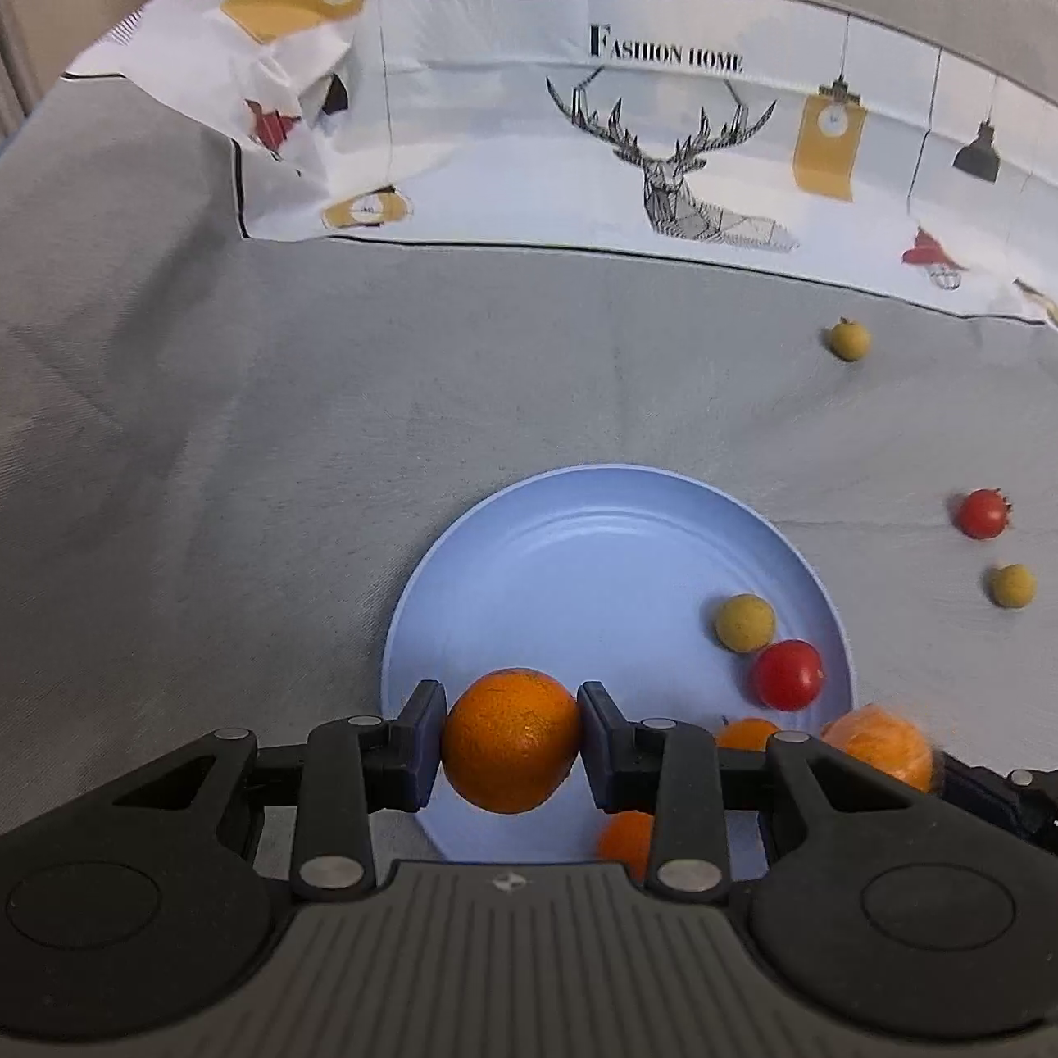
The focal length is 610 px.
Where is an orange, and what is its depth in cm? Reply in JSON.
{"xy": [511, 737], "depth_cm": 12.7}
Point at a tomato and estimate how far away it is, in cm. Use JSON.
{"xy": [788, 671], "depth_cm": 23.0}
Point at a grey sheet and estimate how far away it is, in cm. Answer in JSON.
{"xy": [174, 456], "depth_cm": 27.2}
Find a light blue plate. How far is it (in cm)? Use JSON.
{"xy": [579, 574], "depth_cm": 26.4}
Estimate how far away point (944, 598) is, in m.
0.271
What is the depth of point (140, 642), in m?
0.239
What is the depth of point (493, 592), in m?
0.256
